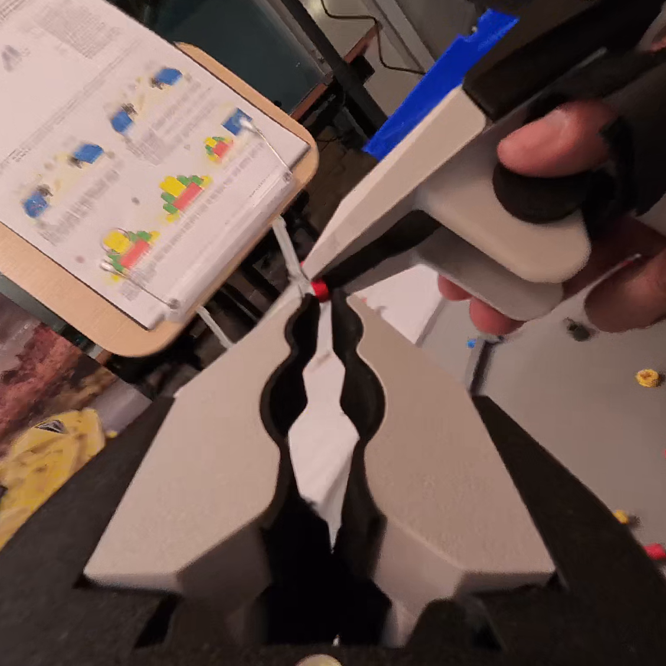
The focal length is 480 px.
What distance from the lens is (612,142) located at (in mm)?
116

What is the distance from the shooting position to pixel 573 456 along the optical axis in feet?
0.70

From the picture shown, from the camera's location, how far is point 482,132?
0.423ft

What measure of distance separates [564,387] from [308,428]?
20.8 cm

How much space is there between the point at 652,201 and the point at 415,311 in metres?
0.28

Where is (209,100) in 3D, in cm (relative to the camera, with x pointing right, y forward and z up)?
(-14.4, 56.4, 26.5)

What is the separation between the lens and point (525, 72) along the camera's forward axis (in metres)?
0.13

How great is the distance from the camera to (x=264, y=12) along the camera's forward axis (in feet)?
14.32

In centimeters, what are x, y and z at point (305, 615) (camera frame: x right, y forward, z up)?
(-1.4, 24.1, -14.9)

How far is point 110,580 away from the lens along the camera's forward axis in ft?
0.20

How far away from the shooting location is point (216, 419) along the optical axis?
9.0 centimetres

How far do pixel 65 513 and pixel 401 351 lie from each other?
7.3 cm

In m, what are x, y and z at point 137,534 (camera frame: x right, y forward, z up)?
(-0.028, 0.068, -0.030)

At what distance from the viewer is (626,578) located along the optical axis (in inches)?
2.47

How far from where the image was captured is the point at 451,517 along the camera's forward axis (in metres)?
0.07
